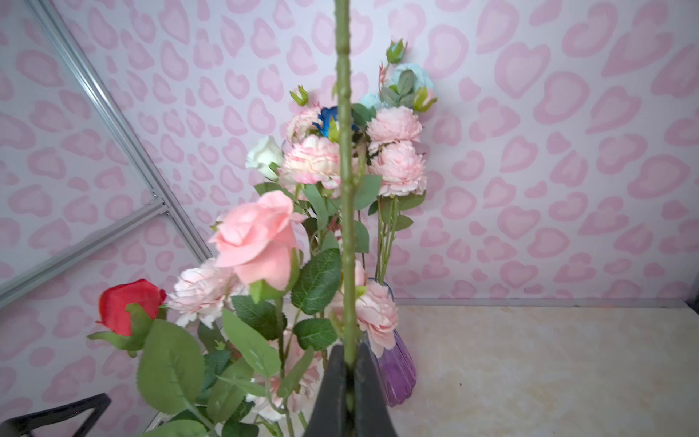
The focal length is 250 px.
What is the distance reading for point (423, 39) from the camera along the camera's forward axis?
40.6 cm

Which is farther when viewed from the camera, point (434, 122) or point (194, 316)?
point (434, 122)

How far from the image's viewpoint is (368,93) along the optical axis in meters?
0.469

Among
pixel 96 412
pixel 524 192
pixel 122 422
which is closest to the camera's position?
pixel 96 412

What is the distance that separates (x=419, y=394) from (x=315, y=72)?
24.26 inches

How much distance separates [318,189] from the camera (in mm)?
225

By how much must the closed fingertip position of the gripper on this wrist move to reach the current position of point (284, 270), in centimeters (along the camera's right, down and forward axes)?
(-4.0, -2.0, 6.5)

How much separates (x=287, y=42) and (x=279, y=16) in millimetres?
39

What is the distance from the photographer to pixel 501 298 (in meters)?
0.595

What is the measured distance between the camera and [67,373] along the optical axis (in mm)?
535

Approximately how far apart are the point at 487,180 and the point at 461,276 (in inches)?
9.37

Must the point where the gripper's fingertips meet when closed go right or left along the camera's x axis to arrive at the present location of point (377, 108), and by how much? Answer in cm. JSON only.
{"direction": "right", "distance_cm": 4.8}

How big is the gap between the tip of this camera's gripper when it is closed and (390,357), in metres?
0.376

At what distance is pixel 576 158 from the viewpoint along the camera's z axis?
42.1cm

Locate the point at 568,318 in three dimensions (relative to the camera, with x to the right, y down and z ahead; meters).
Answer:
(0.451, 0.187, 0.498)

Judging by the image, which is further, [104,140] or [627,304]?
[104,140]

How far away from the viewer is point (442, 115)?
451 millimetres

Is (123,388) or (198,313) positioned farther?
(123,388)

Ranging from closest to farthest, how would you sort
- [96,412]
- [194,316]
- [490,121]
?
[194,316] < [96,412] < [490,121]

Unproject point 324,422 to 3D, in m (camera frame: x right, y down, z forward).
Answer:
(-0.006, 0.047, 0.061)

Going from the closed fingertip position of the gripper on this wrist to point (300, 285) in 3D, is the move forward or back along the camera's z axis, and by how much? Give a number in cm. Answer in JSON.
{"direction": "forward", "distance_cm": 9.7}

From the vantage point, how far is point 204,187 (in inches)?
27.47

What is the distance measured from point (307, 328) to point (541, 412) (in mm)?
454

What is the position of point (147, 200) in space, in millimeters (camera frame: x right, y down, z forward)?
(-577, -52, 707)

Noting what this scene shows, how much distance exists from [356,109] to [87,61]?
2.303 feet

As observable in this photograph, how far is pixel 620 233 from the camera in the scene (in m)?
0.457

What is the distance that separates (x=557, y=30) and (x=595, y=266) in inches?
16.82
